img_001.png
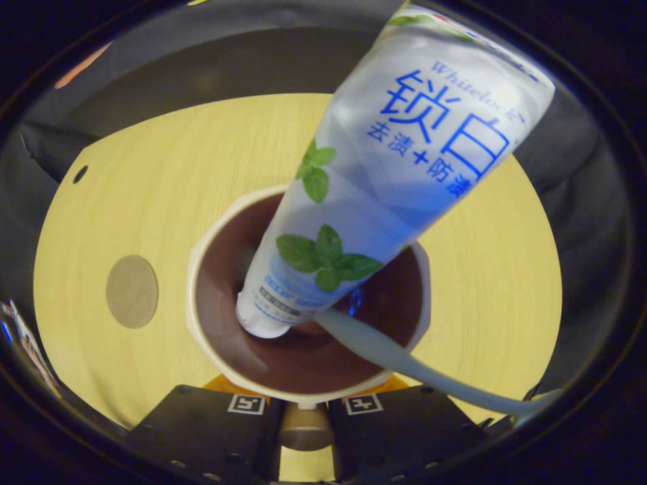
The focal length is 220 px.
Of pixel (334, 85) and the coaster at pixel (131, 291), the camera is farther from pixel (334, 85).
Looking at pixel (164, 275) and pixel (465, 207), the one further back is pixel (465, 207).
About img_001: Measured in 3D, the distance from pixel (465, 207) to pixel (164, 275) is 34.2cm.
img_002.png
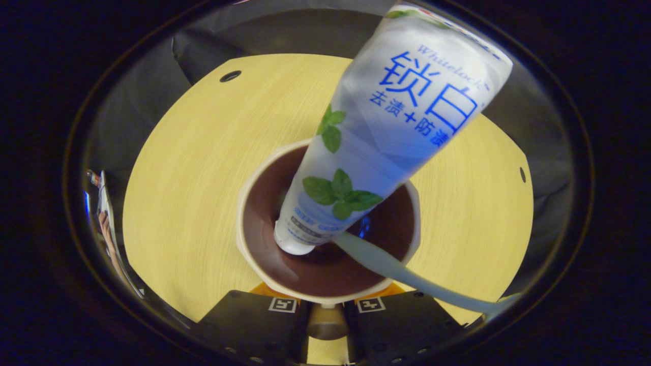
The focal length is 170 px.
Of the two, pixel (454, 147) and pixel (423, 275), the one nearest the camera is pixel (423, 275).
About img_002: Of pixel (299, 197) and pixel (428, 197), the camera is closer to pixel (299, 197).
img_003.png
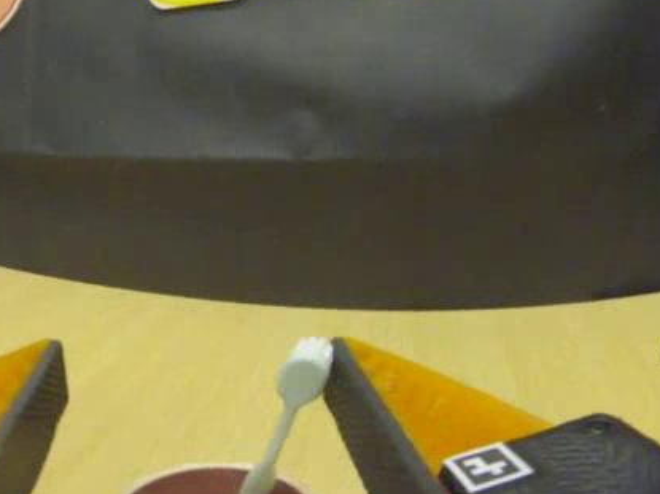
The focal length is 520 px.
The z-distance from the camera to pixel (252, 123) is 45.0cm.
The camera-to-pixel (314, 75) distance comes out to 42.7cm.
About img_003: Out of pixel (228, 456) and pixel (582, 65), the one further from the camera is pixel (582, 65).
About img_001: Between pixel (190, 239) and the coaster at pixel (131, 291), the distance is 9.8cm.
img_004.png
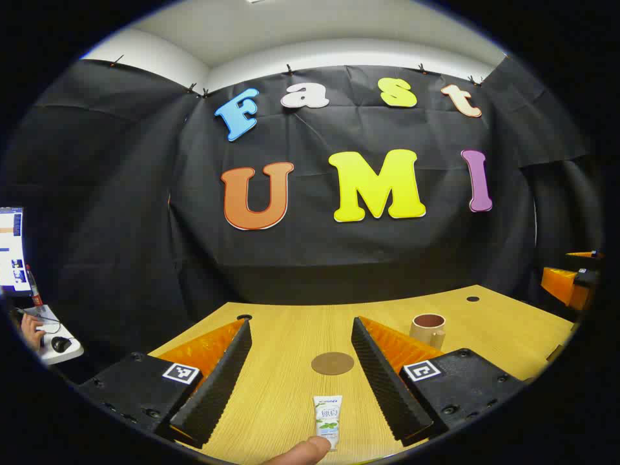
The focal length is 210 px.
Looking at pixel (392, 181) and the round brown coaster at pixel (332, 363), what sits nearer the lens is the round brown coaster at pixel (332, 363).
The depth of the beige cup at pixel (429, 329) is 30.7cm.
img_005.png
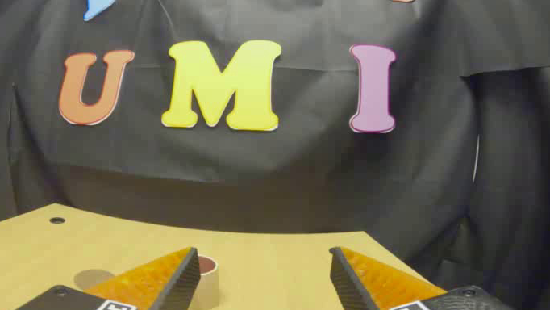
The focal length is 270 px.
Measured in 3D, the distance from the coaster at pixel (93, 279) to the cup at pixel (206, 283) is 26.1cm.
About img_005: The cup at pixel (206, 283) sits 34.4cm from the camera.
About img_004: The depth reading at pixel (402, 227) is 69.8cm.
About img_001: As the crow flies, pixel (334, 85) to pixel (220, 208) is 31.5cm.
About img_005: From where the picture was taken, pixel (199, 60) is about 73.3cm away.
